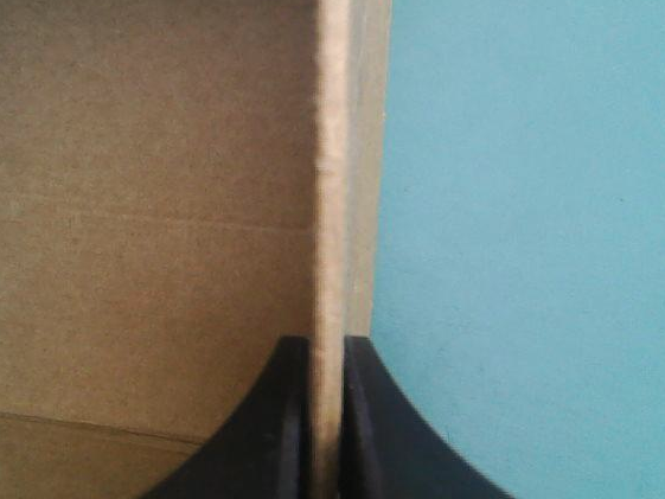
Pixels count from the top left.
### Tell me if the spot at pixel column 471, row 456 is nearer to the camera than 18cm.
no

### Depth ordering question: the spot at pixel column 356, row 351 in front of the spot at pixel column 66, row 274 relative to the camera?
yes

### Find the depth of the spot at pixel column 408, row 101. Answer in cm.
34

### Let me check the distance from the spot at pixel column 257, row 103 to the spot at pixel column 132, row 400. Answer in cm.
10

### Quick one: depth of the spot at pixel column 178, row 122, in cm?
18

